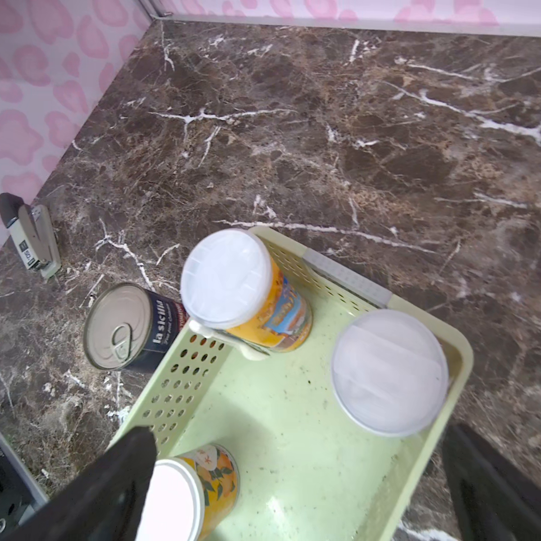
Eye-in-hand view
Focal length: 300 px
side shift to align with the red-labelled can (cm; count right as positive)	-15.6
